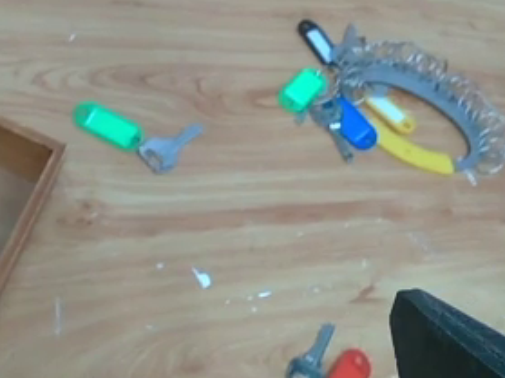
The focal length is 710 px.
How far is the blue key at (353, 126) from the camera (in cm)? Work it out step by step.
Physical size ~ 3.4 cm
Opposite edges: (341, 114), (373, 146)
Size in pixels = sqrt((373 - 341)**2 + (146 - 114)**2) = 45 px
Distance from the camera = focal length * physical size / size in pixels = 710 * 3.4 / 45 = 53.6 cm
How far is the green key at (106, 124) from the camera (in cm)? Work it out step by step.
Physical size ~ 4.6 cm
Opposite edges: (77, 110), (140, 142)
Size in pixels = sqrt((140 - 77)**2 + (142 - 110)**2) = 71 px
Distance from the camera = focal length * physical size / size in pixels = 710 * 4.6 / 71 = 46.0 cm
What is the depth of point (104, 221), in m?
0.437
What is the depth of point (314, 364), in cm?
43.9
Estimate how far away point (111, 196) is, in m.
0.446
